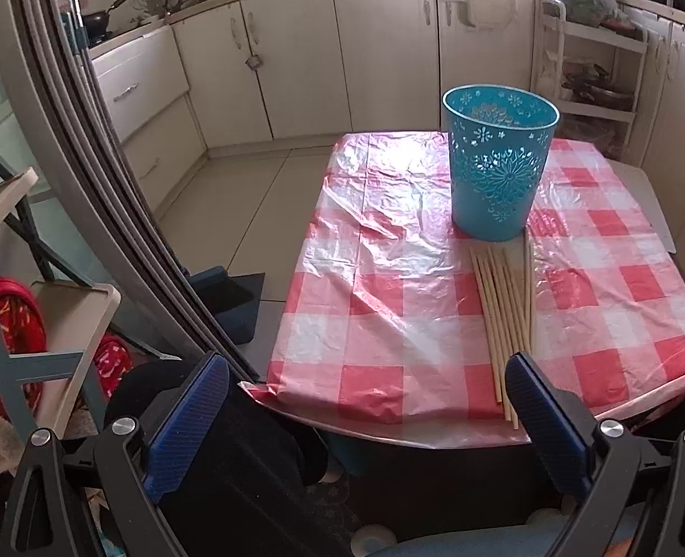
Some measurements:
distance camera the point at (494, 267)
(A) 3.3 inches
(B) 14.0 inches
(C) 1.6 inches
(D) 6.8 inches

B

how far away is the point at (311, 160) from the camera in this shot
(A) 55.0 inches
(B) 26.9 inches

A

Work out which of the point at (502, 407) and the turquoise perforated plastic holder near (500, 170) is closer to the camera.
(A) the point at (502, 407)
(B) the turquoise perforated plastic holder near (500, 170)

A

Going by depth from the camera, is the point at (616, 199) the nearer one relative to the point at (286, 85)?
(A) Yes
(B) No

A

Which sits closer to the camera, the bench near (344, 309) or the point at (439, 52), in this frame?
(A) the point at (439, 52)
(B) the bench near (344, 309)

B

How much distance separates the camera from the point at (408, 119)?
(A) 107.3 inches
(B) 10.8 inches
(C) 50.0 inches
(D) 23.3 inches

C

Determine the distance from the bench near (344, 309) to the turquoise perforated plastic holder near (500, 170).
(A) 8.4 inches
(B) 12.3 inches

A

